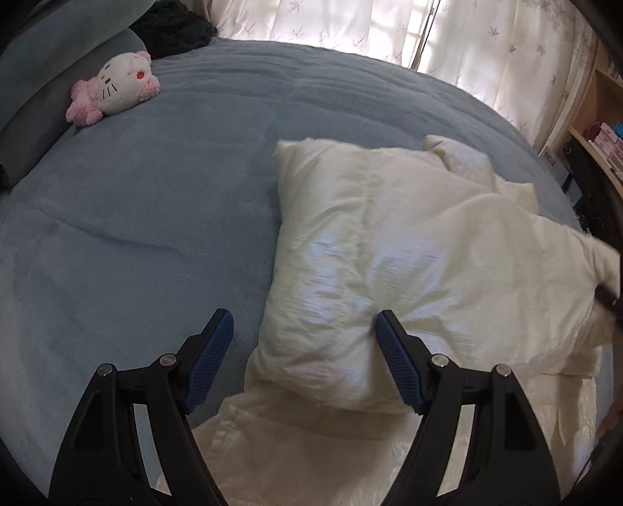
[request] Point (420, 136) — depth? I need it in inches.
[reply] ~17.0 in
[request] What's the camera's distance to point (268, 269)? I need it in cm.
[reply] ~21.3 cm
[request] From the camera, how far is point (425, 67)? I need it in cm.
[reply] ~90.1 cm
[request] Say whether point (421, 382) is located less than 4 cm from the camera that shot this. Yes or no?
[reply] No
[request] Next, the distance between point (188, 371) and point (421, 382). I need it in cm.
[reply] ~8.2 cm
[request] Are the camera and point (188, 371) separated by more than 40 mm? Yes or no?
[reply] Yes
